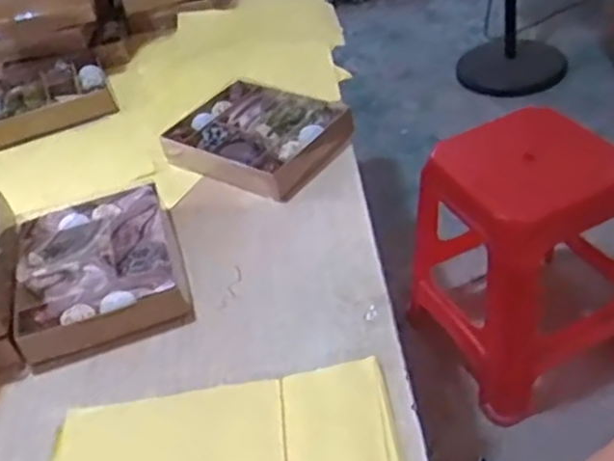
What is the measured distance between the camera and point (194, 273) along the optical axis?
757 mm

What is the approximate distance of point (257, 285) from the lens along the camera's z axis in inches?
29.32

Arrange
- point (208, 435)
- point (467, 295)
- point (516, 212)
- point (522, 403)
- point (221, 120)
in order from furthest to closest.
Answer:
point (467, 295)
point (522, 403)
point (516, 212)
point (221, 120)
point (208, 435)

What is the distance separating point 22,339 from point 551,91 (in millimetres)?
1860

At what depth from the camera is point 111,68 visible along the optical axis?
1178 mm

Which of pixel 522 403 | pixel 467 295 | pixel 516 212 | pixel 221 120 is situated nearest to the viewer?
pixel 221 120

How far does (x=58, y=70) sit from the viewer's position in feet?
3.699

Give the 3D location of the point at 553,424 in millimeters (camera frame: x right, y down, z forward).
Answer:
(461, 363, 1303)

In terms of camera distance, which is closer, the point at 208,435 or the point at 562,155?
the point at 208,435

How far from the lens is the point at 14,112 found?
1.067 metres

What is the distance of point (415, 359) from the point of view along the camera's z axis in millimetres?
1463

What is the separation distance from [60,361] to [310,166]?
0.364 meters

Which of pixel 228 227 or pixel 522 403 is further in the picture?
pixel 522 403

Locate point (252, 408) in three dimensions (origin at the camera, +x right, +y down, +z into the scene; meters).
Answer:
(-0.046, 0.151, 0.605)

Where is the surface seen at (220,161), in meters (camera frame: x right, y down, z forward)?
(-0.107, -0.085, 0.880)

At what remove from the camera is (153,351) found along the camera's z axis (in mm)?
707

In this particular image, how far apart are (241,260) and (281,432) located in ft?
0.789

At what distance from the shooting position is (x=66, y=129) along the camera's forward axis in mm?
1039

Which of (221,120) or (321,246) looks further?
(221,120)

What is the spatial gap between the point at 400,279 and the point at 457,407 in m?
0.463

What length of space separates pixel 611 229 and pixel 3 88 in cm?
109.9

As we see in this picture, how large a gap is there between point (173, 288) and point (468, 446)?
2.660 feet

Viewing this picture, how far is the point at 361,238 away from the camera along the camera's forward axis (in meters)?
0.758
